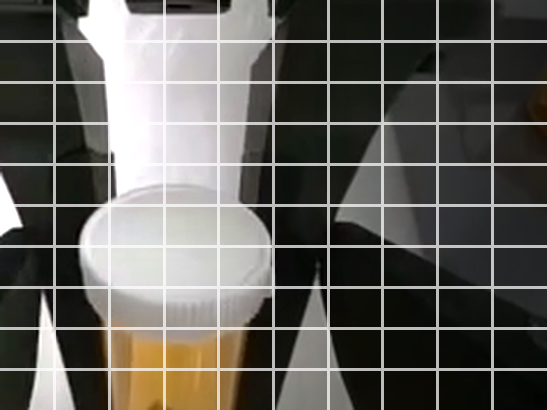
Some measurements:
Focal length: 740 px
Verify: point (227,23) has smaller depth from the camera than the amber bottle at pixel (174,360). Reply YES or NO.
NO.
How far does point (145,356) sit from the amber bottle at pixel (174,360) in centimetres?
Roughly 0.4cm.
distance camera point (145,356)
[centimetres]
Roughly 10.3cm.
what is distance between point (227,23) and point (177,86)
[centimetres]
Roughly 5.1cm.
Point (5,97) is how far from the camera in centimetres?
Roughly 10.5cm.
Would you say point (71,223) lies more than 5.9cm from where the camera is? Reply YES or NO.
YES.
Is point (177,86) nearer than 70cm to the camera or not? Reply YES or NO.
YES.
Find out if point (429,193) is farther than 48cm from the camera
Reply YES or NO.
NO.
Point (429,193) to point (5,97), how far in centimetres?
Roughly 22.9cm.
